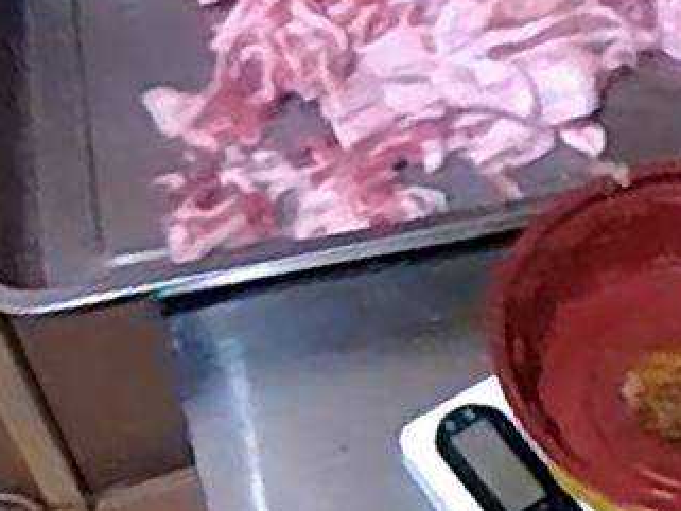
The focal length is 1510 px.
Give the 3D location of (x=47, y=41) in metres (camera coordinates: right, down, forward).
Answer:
(-0.167, -0.124, 0.900)

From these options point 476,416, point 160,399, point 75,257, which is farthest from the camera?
point 160,399

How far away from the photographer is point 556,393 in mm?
644

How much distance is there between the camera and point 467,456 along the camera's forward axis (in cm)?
65.0

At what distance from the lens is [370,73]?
79.5 cm

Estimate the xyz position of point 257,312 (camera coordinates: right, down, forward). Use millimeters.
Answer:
(-39, 27, 733)

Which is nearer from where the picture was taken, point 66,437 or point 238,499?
point 238,499

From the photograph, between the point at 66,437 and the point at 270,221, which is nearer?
the point at 270,221

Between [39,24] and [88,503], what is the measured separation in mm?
599

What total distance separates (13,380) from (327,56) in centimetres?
60.2

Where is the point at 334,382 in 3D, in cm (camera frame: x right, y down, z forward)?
(-0.3, 5.9, 70.6)

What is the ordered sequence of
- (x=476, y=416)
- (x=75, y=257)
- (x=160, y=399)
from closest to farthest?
(x=476, y=416) → (x=75, y=257) → (x=160, y=399)

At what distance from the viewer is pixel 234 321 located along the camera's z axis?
2.402 ft

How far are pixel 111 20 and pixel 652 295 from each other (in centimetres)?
39.1

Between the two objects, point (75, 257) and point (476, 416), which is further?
point (75, 257)

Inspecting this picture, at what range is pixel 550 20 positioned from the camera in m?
0.798

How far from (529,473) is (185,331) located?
183mm

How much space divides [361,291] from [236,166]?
11.1 cm

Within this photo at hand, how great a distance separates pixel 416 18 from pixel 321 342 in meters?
0.199

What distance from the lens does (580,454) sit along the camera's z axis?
63.7 cm

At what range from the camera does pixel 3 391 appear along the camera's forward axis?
51.28 inches

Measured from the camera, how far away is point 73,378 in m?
1.297

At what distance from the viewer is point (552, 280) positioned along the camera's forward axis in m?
0.651
